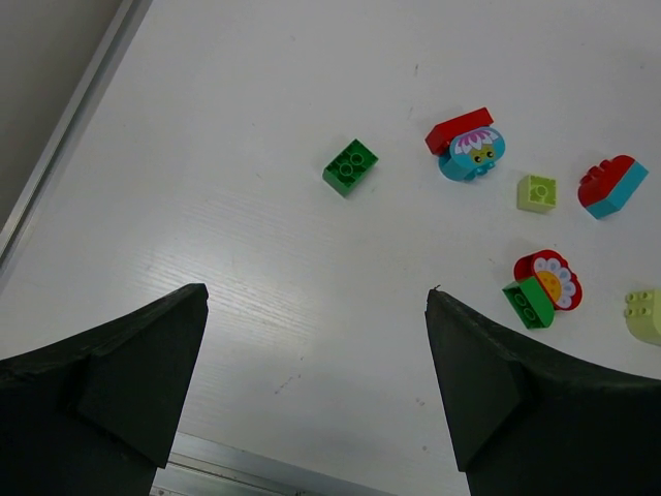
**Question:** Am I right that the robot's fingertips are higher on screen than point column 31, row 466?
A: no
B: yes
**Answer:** B

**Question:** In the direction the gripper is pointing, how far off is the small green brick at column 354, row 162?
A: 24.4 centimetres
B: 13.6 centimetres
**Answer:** A

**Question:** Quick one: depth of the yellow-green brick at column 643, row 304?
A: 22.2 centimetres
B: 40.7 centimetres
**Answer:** B

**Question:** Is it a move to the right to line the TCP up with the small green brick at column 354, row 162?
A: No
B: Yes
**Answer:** B

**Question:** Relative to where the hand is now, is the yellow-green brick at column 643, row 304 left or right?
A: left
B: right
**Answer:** B

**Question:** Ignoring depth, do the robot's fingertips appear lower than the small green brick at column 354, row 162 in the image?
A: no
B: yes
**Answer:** B

